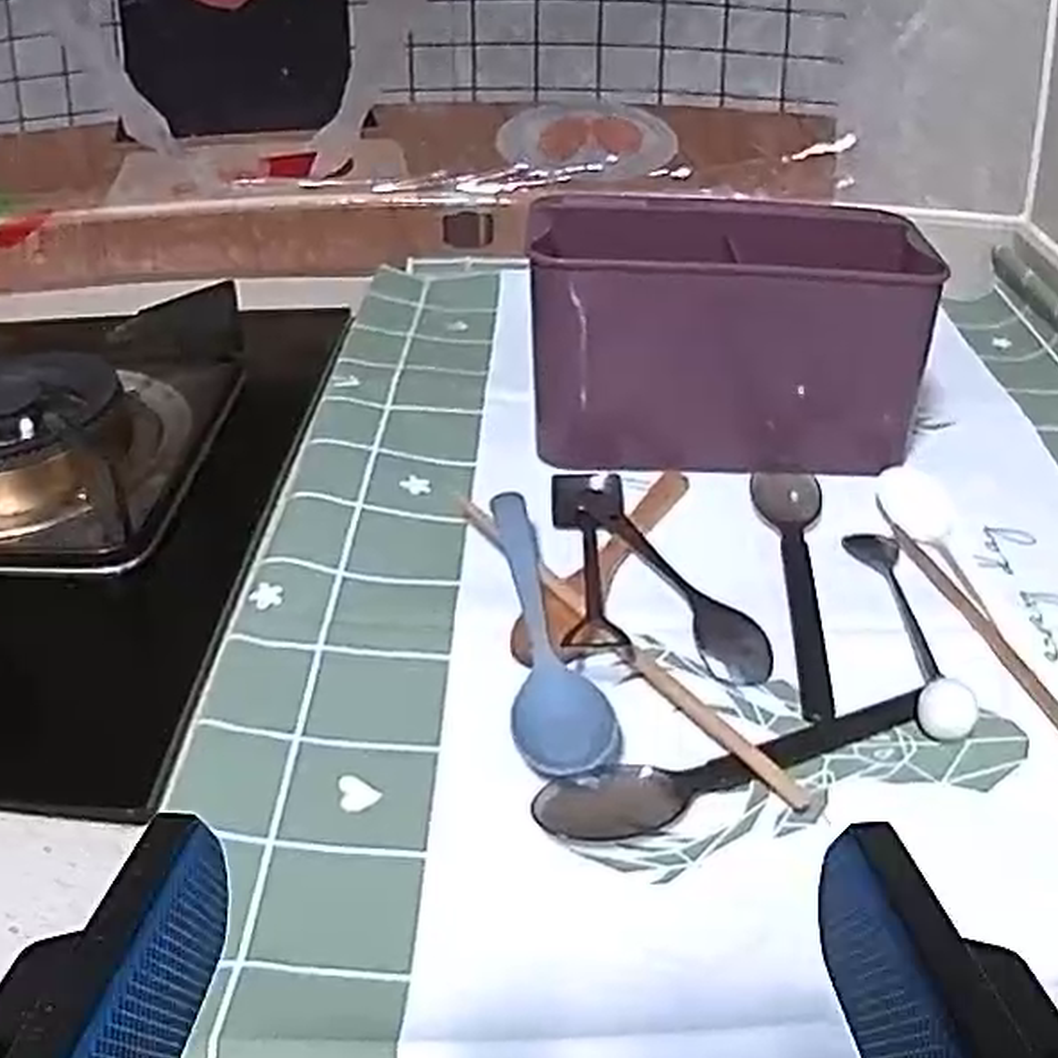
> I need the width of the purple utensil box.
Around 18.2 centimeters
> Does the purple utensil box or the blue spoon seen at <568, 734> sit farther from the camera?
The purple utensil box
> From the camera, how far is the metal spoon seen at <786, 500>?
Around 49.2 centimeters
